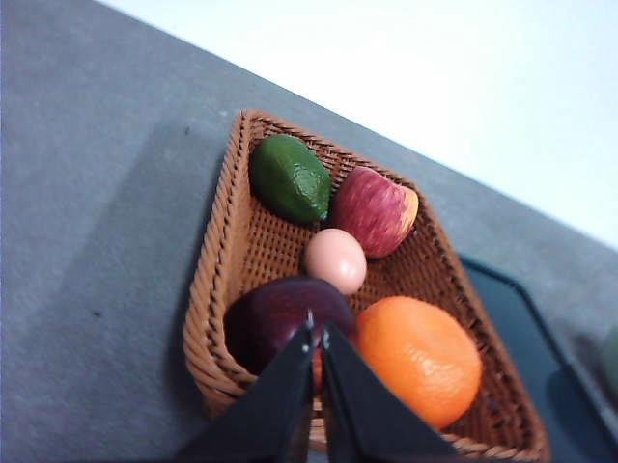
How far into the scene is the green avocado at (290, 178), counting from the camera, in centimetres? About 34.8 cm.
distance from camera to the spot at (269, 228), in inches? 14.0 in from the camera.
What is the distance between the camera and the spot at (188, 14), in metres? Depth: 0.632 m.
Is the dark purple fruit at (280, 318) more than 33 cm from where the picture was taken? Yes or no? no
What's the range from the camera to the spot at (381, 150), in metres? Roughly 0.700 m from the viewpoint.
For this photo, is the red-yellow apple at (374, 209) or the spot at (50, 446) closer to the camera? Looks like the spot at (50, 446).
